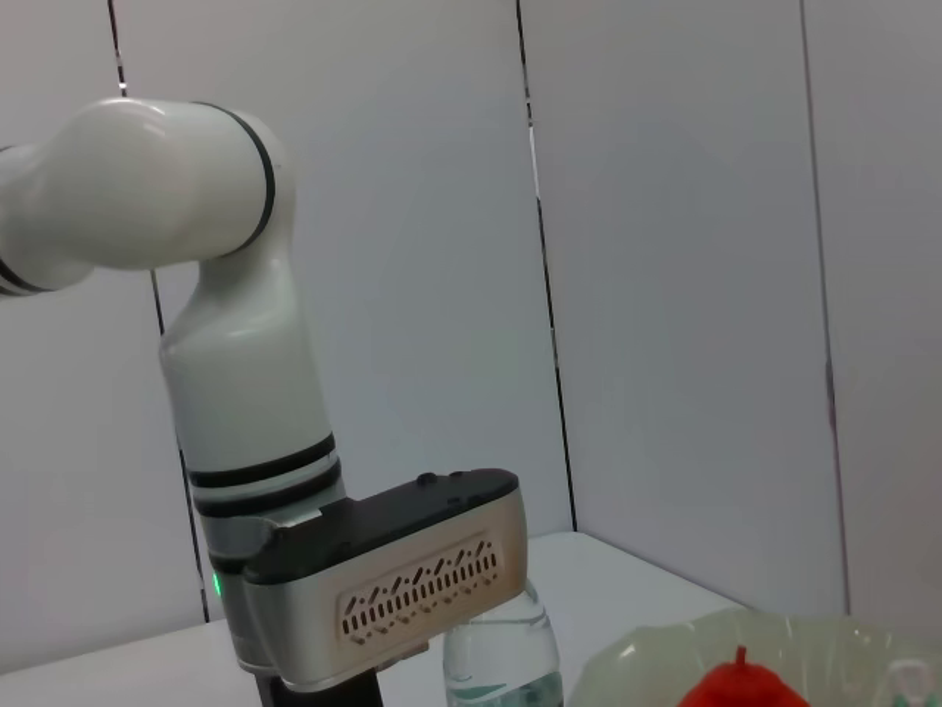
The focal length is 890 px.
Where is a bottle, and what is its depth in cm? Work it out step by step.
Position in the image: (502, 670)
Opposite edges: (443, 644), (555, 644)
Size in pixels = 555 - 443 = 112 px
True size ~ 5.7 cm
Depth = focal length * true size / size in pixels = 890 * 5.7 / 112 = 45.3 cm
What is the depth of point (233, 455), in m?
0.348
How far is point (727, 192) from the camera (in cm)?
69.3
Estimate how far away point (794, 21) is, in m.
0.607
